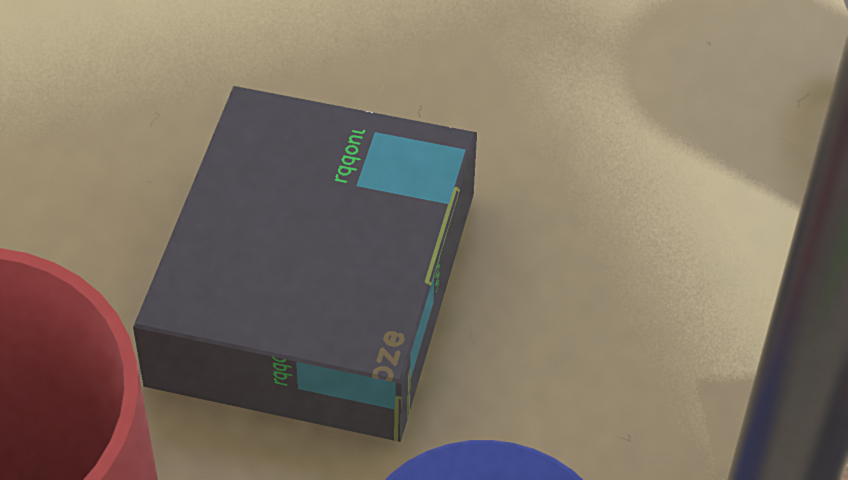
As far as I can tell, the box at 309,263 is 53.1 centimeters from the camera.
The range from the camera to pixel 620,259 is 57.2 centimeters.
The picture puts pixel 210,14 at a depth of 63.3 centimeters.
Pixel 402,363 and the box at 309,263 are 4.3 centimeters apart.
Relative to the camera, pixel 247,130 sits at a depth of 56.1 centimeters.
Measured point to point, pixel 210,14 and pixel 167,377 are 15.1 centimeters apart.
